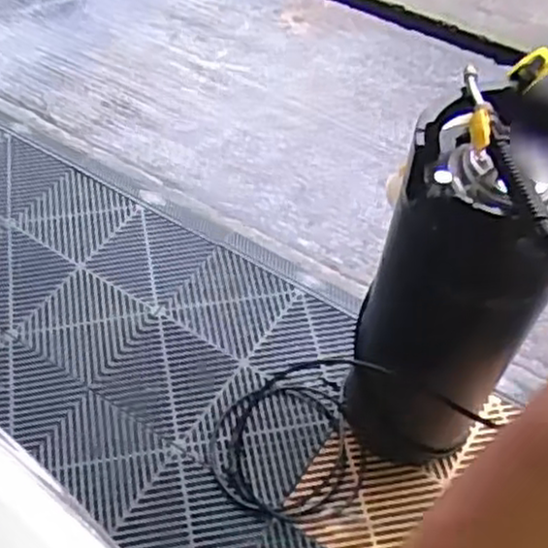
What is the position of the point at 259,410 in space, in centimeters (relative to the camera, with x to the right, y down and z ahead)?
(-2.5, 23.0, 124.1)

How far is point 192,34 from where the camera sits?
6.499ft

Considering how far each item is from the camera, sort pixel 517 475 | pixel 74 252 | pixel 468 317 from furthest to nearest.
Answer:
pixel 74 252 > pixel 468 317 > pixel 517 475

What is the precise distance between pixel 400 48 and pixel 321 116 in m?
0.362

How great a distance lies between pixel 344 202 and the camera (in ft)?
5.130

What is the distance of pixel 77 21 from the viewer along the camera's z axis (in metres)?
2.061

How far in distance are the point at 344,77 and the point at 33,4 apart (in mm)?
960

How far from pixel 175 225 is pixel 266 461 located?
530 millimetres

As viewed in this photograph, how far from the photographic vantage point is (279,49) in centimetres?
193.6

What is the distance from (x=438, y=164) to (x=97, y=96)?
1.189m

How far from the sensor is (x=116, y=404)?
1.248m

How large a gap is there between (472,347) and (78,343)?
0.708 metres

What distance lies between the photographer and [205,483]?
3.851 ft

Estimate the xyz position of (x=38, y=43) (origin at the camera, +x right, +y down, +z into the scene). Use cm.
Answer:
(-63.5, -62.1, 196.9)

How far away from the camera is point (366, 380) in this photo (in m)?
1.036

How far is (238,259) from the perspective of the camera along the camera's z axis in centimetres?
144.1

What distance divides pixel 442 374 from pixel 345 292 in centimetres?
41.7

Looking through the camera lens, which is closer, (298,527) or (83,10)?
(298,527)

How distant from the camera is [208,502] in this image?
1153 millimetres

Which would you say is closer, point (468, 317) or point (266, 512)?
point (468, 317)

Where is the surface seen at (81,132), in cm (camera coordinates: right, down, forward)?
(-44.7, -32.9, 170.3)

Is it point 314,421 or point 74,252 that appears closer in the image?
point 314,421

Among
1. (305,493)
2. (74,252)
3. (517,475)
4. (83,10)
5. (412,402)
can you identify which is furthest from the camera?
(83,10)
